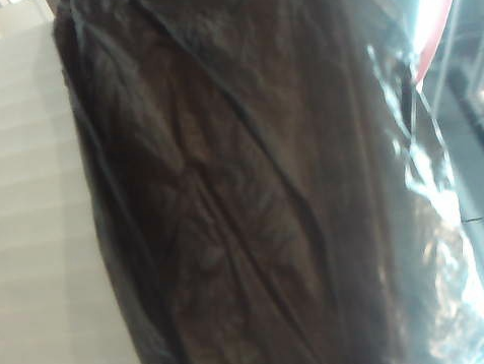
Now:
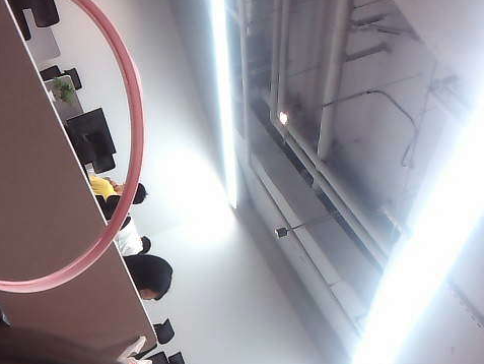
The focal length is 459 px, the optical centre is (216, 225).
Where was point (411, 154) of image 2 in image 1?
out of view
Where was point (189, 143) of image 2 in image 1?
hidden
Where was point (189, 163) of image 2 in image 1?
hidden
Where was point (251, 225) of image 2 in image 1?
hidden
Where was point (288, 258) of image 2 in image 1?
hidden
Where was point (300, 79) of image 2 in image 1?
out of view
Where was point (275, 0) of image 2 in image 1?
out of view
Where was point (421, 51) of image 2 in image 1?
out of view
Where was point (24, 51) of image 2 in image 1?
out of view
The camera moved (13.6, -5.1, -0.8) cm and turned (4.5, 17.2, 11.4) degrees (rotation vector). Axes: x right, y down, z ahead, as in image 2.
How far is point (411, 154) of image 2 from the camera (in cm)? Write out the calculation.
Match in image 1: out of view, so can't triangulate
Estimated depth ≈ 351.7 cm
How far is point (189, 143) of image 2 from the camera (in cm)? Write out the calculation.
Match in image 1: hidden, so can't triangulate
Estimated depth ≈ 582.5 cm
